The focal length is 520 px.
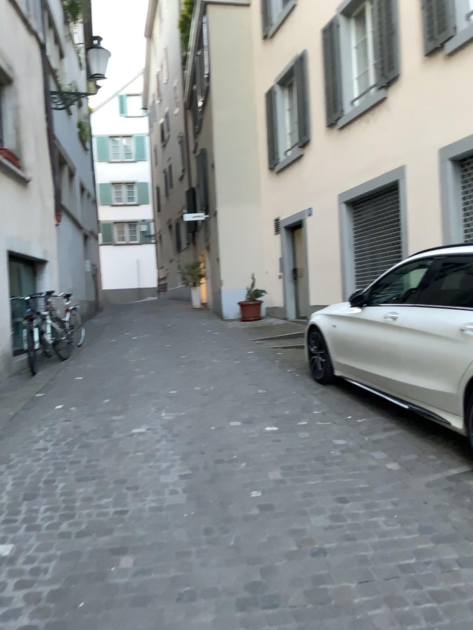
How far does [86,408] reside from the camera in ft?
16.2

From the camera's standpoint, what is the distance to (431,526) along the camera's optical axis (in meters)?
2.67

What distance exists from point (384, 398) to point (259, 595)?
2621mm

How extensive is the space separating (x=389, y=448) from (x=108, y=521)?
2020 millimetres

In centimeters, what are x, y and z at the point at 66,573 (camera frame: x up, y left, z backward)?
(-119, 76, -234)

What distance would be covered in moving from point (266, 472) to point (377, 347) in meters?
1.61

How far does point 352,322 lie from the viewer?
15.9 ft

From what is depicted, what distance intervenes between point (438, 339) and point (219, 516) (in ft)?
6.30

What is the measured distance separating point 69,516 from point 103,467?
0.66 metres

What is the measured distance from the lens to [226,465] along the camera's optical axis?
3529 millimetres

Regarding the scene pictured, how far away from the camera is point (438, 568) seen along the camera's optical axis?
2.32 m

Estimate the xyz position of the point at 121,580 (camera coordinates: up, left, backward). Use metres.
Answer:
(-1.19, 0.50, -2.28)

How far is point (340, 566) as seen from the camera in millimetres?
2355

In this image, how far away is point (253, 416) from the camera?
4633 mm

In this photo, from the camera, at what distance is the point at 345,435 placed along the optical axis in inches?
159

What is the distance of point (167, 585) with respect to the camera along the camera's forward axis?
2238 millimetres

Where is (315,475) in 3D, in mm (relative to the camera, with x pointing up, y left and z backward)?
(-1065, -509, -3340)
